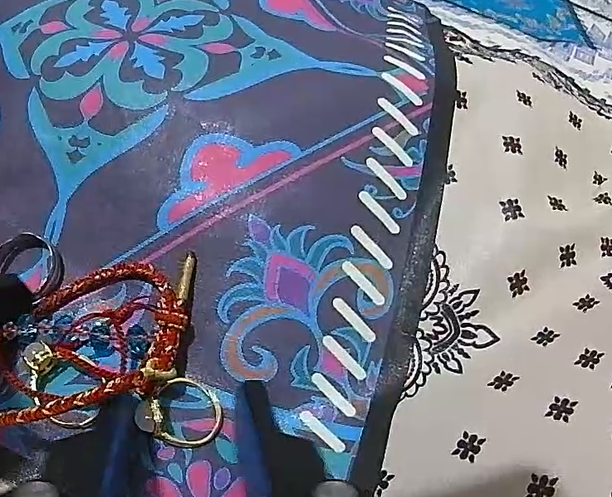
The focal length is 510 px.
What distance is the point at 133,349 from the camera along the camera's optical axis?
12.6 centimetres

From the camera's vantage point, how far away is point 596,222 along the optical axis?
5.52 inches

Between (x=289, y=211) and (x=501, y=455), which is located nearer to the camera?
(x=501, y=455)

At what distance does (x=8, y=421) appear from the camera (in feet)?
0.352

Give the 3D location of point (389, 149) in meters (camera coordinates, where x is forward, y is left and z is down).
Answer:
(0.147, -0.025, -0.028)

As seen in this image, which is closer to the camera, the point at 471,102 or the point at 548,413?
the point at 548,413

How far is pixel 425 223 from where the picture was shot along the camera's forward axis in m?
0.142

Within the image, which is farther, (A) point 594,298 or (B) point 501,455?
(A) point 594,298

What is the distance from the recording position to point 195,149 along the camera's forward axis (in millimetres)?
142

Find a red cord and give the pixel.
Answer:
[93, 338]

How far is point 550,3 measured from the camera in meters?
0.356

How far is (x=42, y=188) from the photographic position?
139mm

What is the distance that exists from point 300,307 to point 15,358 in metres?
0.078

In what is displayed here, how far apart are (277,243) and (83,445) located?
0.073 meters

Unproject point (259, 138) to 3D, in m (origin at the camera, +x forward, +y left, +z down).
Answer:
(0.144, 0.013, -0.031)

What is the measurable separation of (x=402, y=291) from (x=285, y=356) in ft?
0.118

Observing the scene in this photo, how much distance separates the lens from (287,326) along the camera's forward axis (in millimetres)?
134

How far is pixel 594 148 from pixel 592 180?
1.6cm
